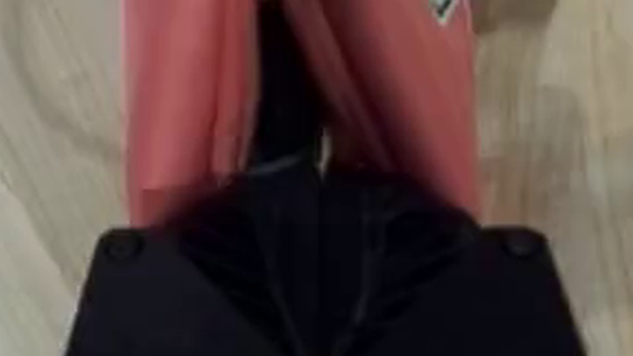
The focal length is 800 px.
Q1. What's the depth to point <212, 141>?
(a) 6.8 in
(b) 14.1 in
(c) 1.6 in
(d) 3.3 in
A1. (a) 6.8 in

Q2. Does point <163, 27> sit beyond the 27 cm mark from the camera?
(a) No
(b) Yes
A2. (a) No

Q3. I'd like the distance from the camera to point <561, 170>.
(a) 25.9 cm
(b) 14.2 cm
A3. (a) 25.9 cm

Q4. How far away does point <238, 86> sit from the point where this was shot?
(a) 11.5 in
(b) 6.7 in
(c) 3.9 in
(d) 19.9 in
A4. (b) 6.7 in

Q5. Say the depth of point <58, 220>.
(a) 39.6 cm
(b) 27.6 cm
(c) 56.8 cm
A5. (b) 27.6 cm

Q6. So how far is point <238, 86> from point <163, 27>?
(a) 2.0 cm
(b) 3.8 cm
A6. (a) 2.0 cm

